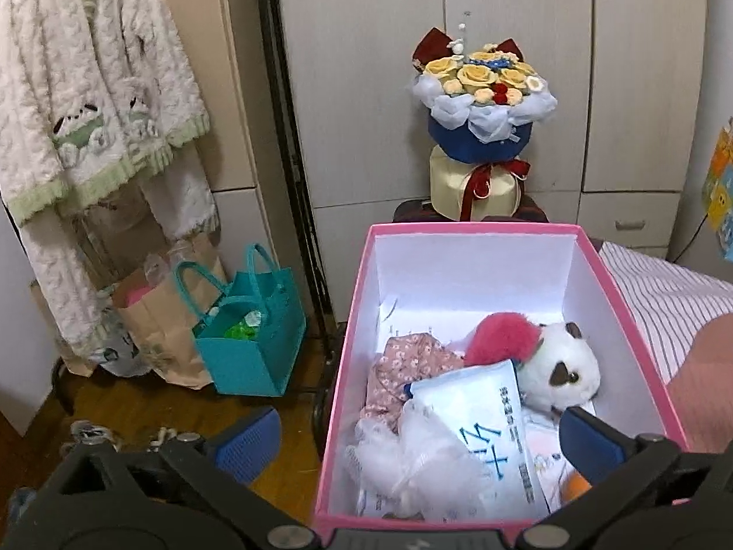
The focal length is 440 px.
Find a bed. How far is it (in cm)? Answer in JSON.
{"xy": [697, 299], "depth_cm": 46.8}
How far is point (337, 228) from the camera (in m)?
1.09
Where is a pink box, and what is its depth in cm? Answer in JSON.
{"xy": [347, 369], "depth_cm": 27.6}
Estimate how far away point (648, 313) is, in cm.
44.4
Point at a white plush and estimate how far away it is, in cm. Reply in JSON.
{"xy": [563, 369], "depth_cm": 31.0}
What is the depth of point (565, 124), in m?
0.95
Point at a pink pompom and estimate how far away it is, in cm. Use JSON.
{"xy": [499, 337], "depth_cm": 32.2}
